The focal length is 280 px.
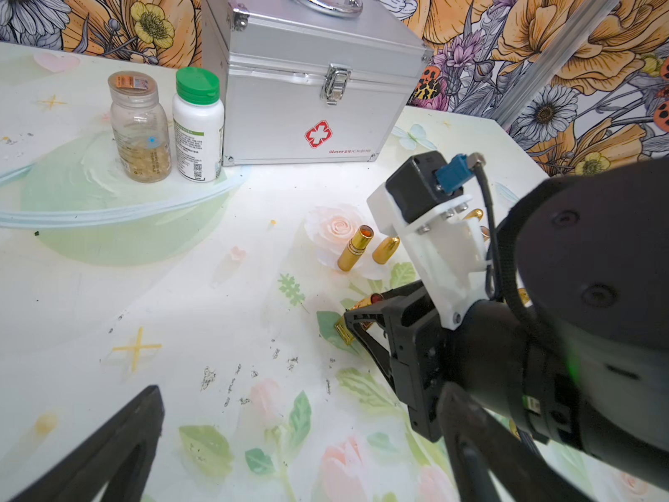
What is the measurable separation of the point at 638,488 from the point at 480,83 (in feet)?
2.421

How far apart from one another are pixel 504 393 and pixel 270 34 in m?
0.316

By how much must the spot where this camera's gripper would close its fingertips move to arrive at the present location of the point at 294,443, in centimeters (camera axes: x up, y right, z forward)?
(-9.1, -2.2, 12.3)

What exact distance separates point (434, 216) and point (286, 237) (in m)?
0.198

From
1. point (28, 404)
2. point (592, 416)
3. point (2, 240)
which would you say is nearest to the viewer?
point (592, 416)

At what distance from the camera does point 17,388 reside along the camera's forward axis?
6.82 inches

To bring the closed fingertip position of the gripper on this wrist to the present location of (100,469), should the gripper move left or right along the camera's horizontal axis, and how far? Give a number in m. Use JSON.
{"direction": "left", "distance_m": 0.043}

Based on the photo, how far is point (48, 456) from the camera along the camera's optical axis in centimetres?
16.3

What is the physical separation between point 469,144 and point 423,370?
60.7cm

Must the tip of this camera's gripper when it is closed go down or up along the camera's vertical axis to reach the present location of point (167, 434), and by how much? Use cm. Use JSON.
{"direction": "down", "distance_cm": 7.4}

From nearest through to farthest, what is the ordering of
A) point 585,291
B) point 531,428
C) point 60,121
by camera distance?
point 585,291, point 531,428, point 60,121

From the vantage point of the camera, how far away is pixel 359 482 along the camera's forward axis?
22.3 centimetres

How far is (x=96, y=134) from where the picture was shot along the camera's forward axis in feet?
1.025

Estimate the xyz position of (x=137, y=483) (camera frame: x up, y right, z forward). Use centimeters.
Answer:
(-6.2, -5.6, 7.6)

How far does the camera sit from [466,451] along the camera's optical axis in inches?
3.60

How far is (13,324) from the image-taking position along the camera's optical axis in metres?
0.190

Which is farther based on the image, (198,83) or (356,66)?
(356,66)

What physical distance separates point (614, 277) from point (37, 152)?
452 mm

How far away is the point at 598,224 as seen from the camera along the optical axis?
8.4cm

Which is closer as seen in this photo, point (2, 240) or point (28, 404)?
point (28, 404)

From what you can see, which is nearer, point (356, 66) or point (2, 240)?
point (2, 240)

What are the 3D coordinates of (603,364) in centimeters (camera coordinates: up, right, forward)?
(-2.7, 6.8, 8.1)

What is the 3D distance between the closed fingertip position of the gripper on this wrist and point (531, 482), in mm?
60

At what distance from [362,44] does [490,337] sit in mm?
302

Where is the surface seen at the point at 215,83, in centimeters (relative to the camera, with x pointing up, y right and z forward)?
(15.5, -11.8, 26.3)

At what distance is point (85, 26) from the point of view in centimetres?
38.8

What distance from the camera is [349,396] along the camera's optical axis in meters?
0.254
